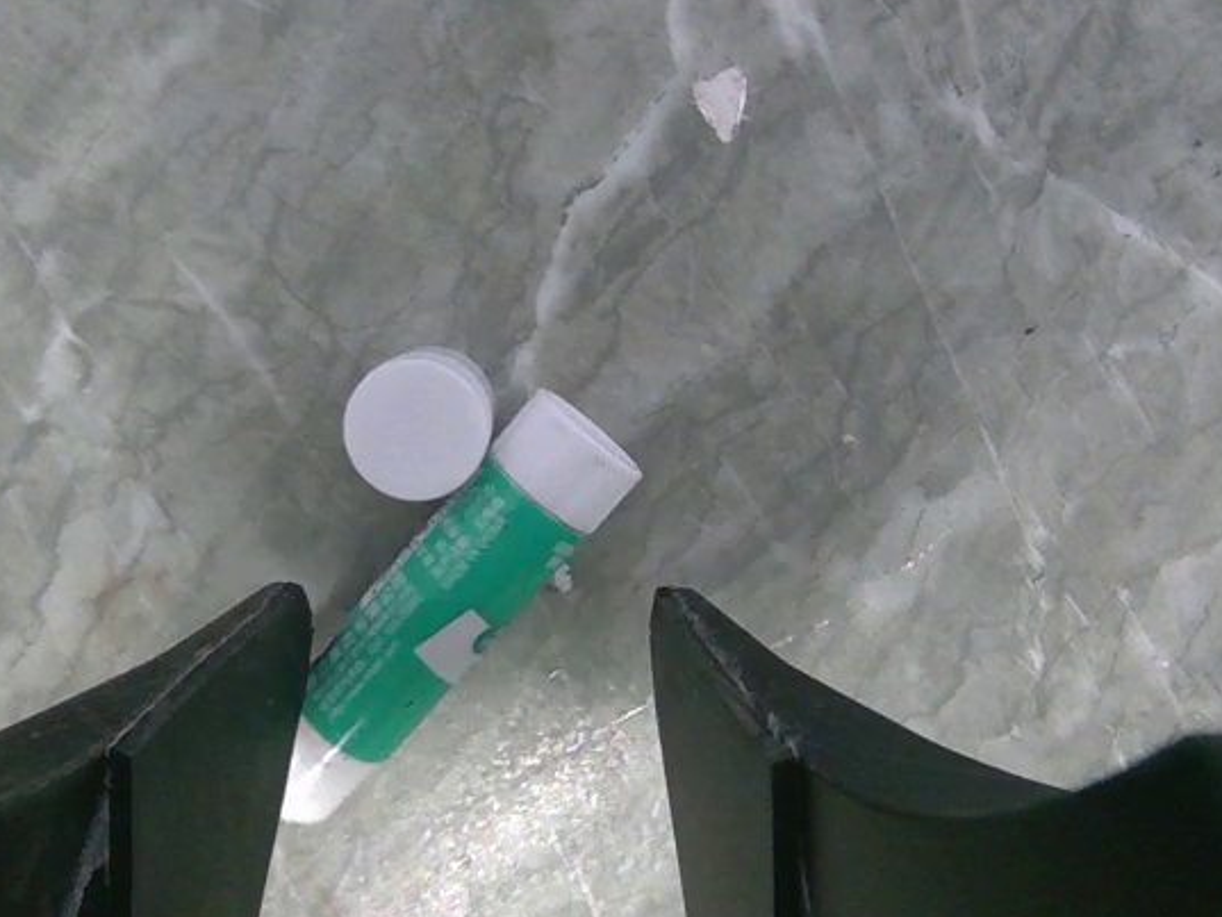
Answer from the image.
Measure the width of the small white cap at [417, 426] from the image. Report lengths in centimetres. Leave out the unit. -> 2.0
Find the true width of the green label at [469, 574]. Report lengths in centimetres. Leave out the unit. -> 1.7
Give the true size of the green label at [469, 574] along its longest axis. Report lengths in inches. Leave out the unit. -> 1.8
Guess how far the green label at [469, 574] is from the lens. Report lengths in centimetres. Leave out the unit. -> 13.9
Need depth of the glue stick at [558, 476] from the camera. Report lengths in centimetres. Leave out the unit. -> 13.7
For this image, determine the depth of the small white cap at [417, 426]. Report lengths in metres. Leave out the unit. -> 0.134
